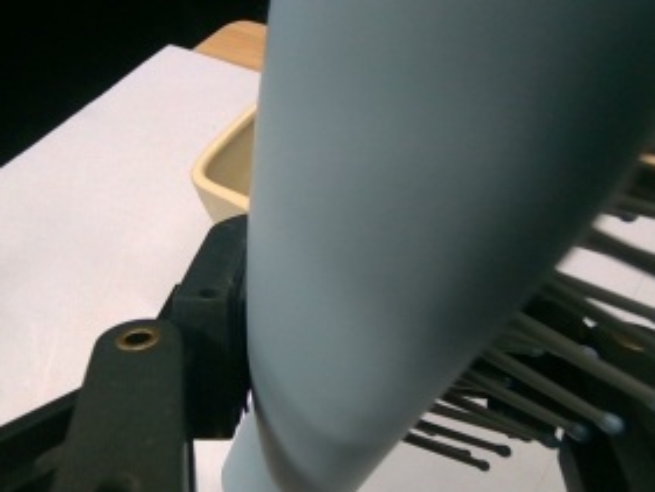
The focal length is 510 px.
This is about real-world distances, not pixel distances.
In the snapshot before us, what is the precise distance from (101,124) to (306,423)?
49.8 cm

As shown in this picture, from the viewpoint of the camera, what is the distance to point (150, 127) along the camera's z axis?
0.478 m

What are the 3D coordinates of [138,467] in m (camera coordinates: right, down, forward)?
(-0.019, 0.023, 0.051)

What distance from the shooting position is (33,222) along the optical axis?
0.421 m

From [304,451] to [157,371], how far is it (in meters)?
0.030

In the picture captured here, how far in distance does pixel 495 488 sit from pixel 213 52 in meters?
0.528

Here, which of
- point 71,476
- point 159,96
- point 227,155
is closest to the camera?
point 71,476

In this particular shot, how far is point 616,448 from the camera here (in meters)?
0.061

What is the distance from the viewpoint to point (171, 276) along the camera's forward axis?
354 millimetres

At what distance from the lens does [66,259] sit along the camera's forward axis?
384mm

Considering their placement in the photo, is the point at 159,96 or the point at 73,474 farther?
the point at 159,96

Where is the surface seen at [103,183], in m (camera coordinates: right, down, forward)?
(-0.195, -0.055, 0.436)

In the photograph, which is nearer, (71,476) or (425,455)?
(71,476)

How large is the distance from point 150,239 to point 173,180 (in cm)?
6.3

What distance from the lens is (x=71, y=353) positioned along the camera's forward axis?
32.9cm

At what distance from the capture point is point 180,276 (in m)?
0.353

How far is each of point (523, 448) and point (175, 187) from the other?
0.312 m

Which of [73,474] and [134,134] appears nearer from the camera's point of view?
[73,474]

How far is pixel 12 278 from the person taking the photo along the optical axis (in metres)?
0.382

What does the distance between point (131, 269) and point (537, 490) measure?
0.289 meters

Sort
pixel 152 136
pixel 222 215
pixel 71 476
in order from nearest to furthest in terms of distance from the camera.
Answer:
pixel 71 476 → pixel 222 215 → pixel 152 136

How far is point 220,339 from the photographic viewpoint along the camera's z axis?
0.255ft

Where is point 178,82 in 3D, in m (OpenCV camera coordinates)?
(-0.155, -0.169, 0.520)
